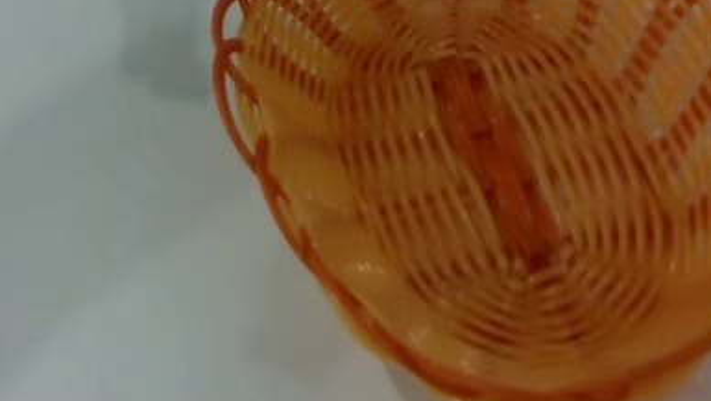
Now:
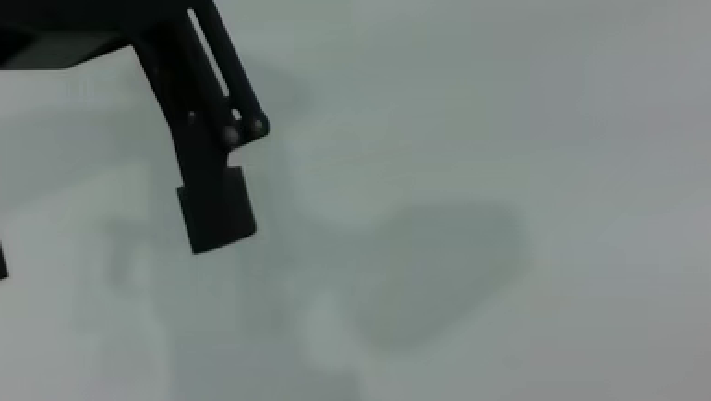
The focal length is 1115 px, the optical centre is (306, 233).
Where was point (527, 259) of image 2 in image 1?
out of view
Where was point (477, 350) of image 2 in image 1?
out of view
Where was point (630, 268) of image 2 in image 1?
out of view
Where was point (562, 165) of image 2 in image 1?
out of view
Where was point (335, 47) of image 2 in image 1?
out of view
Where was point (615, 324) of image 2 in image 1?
out of view
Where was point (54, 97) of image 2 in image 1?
out of view
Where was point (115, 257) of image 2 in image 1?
out of view
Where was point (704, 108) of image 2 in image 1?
out of view
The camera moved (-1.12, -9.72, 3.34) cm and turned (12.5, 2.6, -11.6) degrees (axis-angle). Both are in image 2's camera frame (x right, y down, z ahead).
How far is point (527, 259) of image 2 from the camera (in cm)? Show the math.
Match in image 1: out of view, so can't triangulate
Depth ≈ 47.7 cm
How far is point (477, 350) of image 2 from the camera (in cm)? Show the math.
Match in image 1: out of view, so can't triangulate
Depth ≈ 43.6 cm
